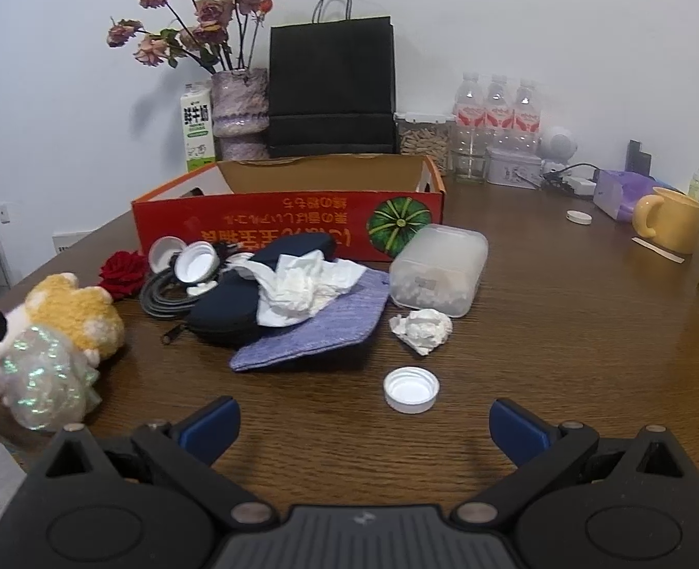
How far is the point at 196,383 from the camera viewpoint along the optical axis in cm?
22.4

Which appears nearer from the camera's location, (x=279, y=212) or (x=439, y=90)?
(x=279, y=212)

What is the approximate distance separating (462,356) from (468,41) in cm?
73.8

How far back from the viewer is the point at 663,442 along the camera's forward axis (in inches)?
2.50

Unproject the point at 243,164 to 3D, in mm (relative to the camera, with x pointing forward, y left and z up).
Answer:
(560, 164, 187)

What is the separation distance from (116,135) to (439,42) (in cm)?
89.8

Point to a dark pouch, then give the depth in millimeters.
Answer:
(242, 298), 251 millimeters

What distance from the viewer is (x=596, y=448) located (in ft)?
0.24

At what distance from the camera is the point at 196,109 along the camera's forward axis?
754 millimetres

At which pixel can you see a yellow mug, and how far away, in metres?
(670, 220), 0.398 metres

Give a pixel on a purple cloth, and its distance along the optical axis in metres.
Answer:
(324, 329), 0.216 metres

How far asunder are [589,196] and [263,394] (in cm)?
71.1

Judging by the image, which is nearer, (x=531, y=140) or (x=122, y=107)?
(x=531, y=140)

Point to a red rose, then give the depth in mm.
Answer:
(123,272), 320 mm

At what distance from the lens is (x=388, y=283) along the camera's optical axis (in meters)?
0.28

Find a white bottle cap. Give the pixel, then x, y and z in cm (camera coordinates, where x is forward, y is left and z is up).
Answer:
(411,389), at (20.3, -3.4, -5.7)

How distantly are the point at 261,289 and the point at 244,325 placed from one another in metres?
0.03

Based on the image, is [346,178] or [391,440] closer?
[391,440]

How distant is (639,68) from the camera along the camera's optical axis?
58.9 cm

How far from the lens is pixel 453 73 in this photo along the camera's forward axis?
0.71 m

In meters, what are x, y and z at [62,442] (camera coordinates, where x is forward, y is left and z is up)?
(0.065, 0.067, -0.035)

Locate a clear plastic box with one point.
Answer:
[438,272]

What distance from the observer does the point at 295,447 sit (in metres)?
0.18
